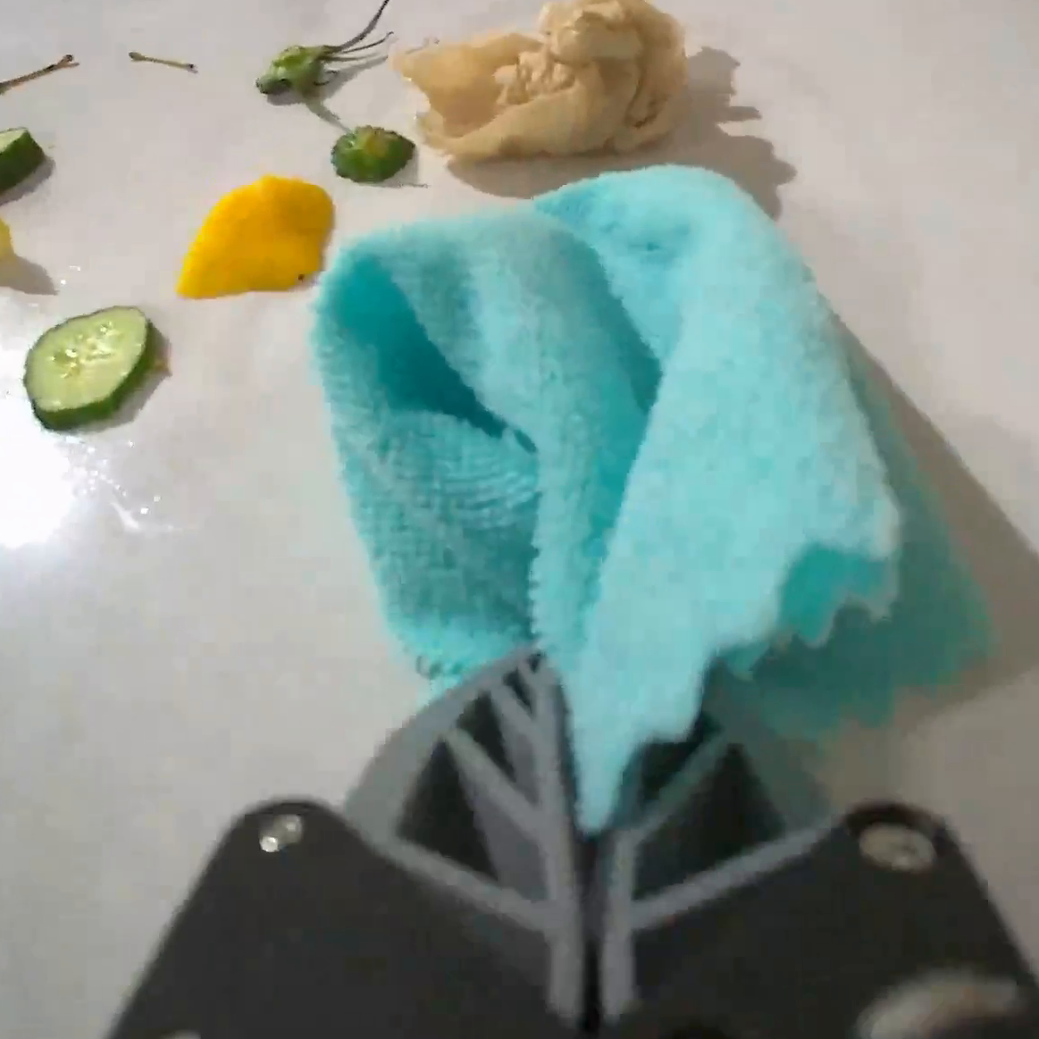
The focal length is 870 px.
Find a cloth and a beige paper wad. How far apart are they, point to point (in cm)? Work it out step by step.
Cloth: pixel (590, 406), depth ~ 11.6 cm
Beige paper wad: pixel (554, 87), depth ~ 19.6 cm
Offset across the image ~ 7.5 cm
Depth offset = 19.6 - 11.6 = 8.0 cm
Distance = sqrt(offset across the image**2 + depth offset**2) = sqrt(7.5**2 + 8.0**2) = 11.0 cm
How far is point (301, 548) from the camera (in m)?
0.143
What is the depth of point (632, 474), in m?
0.114
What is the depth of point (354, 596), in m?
0.136
